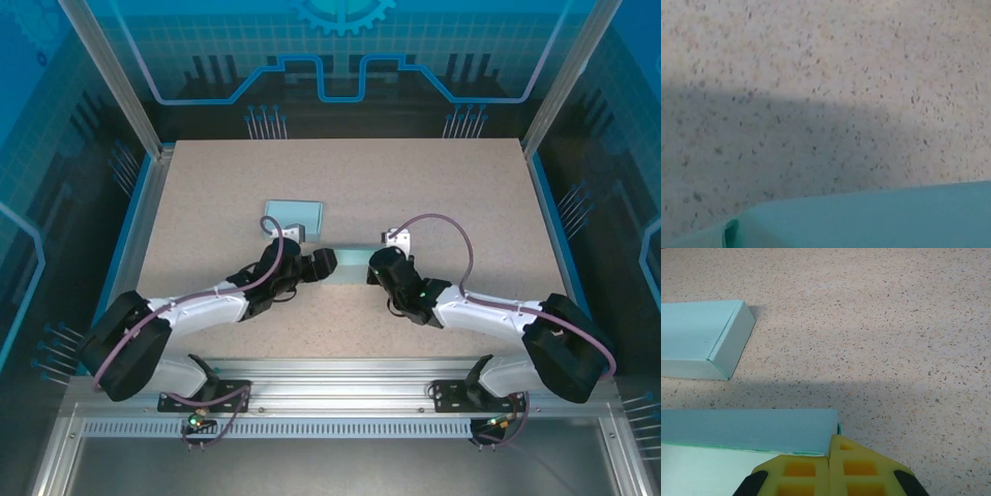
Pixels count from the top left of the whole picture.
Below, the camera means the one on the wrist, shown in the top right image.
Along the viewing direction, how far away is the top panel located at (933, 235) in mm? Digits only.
108
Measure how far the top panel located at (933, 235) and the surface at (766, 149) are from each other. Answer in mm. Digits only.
139
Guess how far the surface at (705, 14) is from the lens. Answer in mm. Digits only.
236
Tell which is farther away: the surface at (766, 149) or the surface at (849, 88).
surface at (849, 88)
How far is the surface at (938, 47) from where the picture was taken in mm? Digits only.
398
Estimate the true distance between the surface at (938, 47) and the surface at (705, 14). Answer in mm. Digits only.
224
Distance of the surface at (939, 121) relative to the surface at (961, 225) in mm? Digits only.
246
